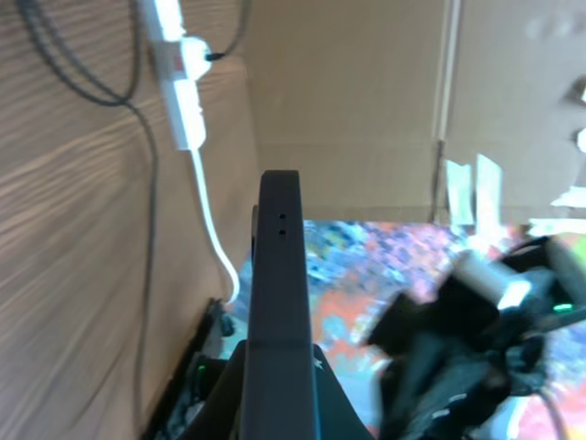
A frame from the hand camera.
range the point at (560, 278) to the point at (92, 300) (meters):
0.422
further back: the point at (543, 170) or the point at (560, 278):
point at (543, 170)
the point at (81, 130) distance to camera (meters):
0.384
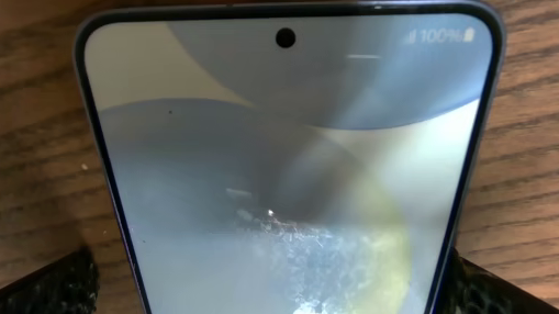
range the point at (311, 161) to the point at (58, 270) (meters):
0.062
further back: the point at (110, 257) or the point at (86, 67):
point at (110, 257)
the point at (58, 270) distance to camera (meters):
0.079
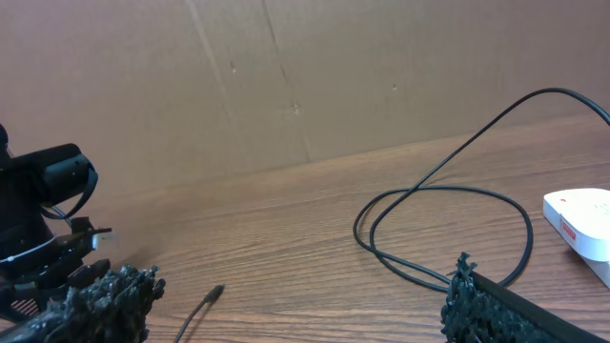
range the point at (512, 283) to the point at (178, 242) (meters):
0.467
further back: the point at (178, 242) or the point at (292, 145):
point at (292, 145)
the point at (166, 264) distance to camera (meters):
0.472
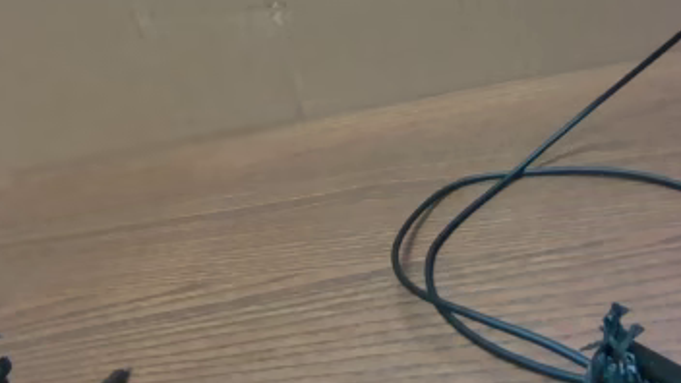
range the point at (192, 173) to the point at (670, 31) (meters):
0.457
further back: the point at (82, 165) or the point at (670, 31):
point at (82, 165)
the point at (560, 318) distance to camera (meters):
0.346
